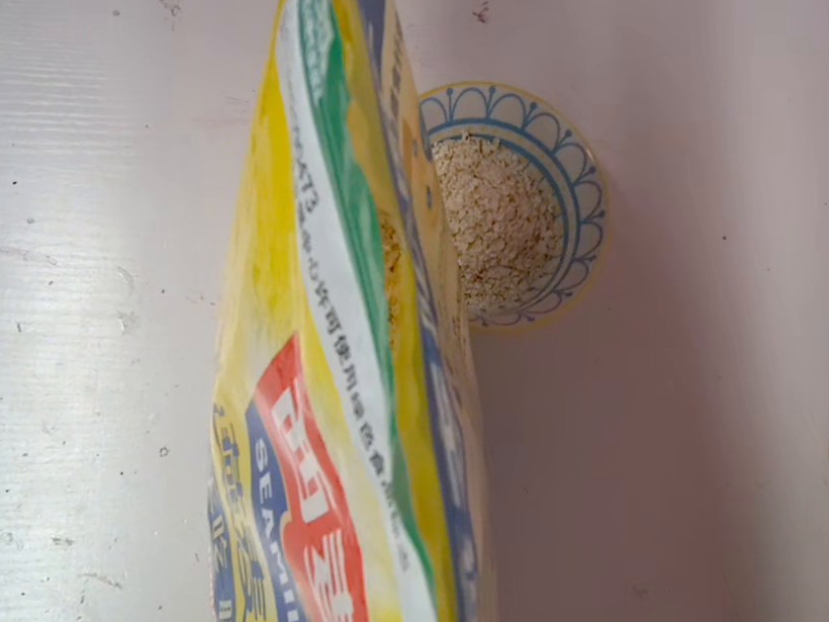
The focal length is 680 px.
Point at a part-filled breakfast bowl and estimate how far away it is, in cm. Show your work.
Pixel: (513, 160)
Edge pixels: (496, 84), (550, 313)
Span in the image = √((550 − 496)² + (313 − 84)²) = 235 px
True span ≈ 11.3 cm
Depth = focal length × true span / span in the image = 680 × 11.3 / 235 = 32.7 cm
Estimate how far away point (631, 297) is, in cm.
38.8
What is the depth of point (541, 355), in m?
0.37
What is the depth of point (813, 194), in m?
0.42
